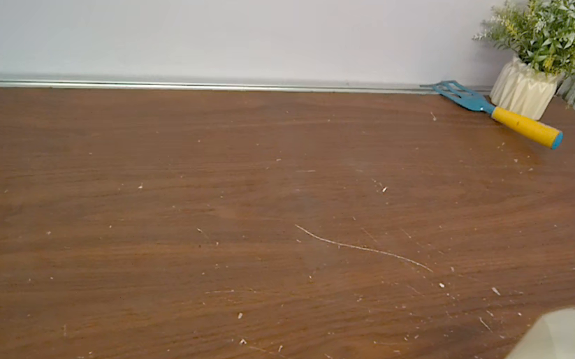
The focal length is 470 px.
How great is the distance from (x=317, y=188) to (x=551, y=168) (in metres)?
0.35

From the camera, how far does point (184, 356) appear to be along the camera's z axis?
0.33 m

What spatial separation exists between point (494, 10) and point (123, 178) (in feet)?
1.93

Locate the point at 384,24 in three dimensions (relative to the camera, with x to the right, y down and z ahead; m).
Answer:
(0.140, -0.201, 0.683)

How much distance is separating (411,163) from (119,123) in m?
0.34

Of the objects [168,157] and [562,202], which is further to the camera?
[562,202]

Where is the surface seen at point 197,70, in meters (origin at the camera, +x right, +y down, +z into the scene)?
(-0.116, -0.129, 0.648)

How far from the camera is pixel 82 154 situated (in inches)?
18.61

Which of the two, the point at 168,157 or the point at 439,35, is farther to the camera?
the point at 439,35

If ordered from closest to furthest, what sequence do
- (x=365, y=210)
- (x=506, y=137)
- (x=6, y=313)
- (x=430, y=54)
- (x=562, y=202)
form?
(x=6, y=313), (x=365, y=210), (x=562, y=202), (x=506, y=137), (x=430, y=54)

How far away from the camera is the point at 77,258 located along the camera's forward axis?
380 mm

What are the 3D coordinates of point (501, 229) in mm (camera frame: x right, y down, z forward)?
(242, 54, 512)

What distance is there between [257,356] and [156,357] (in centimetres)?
7.2

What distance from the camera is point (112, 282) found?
14.55 inches

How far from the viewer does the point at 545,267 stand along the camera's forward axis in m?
0.48

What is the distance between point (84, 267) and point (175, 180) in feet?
0.40

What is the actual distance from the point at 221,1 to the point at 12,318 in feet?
1.36

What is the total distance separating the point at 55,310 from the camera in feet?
1.13

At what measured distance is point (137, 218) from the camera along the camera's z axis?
42.3 centimetres

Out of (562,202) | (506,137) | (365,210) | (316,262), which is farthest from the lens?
(506,137)

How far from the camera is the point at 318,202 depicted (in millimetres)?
486

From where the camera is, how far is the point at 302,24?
0.65m

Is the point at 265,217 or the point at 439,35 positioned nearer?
the point at 265,217
